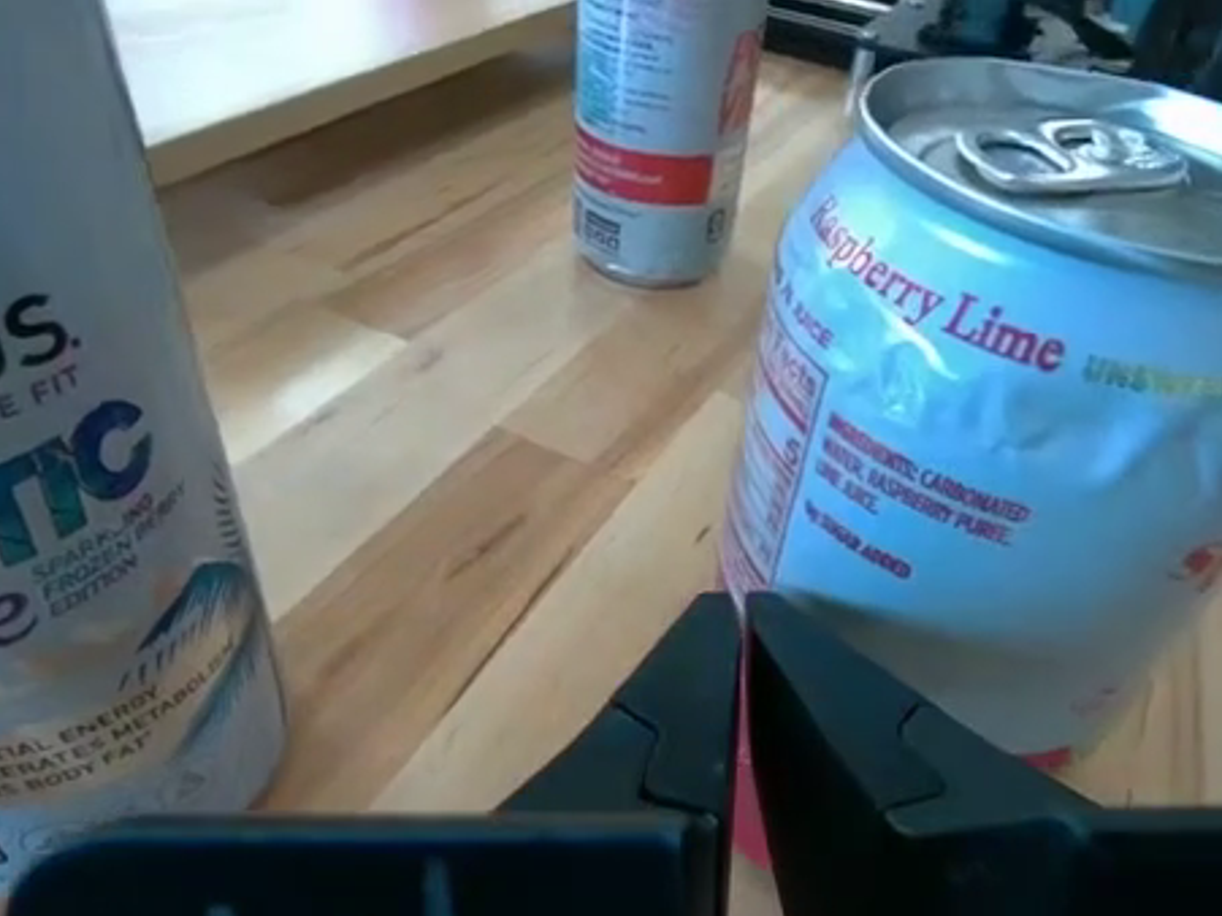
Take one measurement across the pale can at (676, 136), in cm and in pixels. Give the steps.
Real size: about 5.5 cm
Edges: (575, 136), (746, 136)
Size in pixels = 746 - 575 = 171 px
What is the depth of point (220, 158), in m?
0.27
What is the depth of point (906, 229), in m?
0.09
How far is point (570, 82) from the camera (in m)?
0.46
